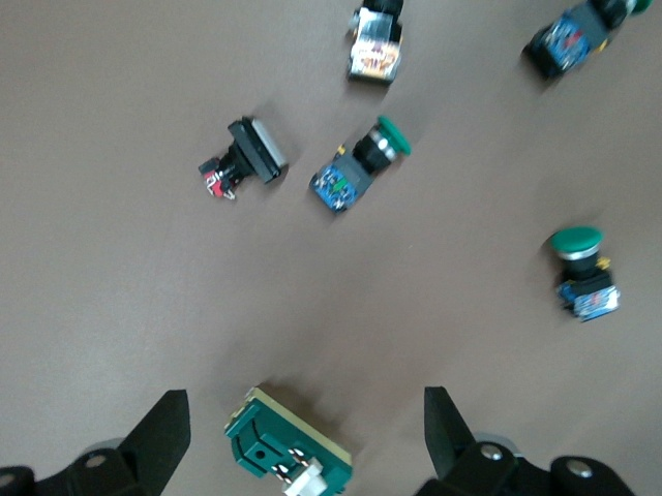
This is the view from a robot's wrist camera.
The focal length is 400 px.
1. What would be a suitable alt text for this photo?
Several small electrical components lie scattered on a plain surface beneath a two-fingered gripper.
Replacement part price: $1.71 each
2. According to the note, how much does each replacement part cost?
Each replacement part costs $1.71.
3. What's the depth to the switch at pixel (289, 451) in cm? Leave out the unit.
34.7
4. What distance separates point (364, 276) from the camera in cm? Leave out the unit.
35.4
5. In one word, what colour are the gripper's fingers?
Black
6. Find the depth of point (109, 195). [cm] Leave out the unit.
32.9
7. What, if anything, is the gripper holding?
Nothing, its fingers are open
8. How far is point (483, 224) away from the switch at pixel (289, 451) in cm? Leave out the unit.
26.0
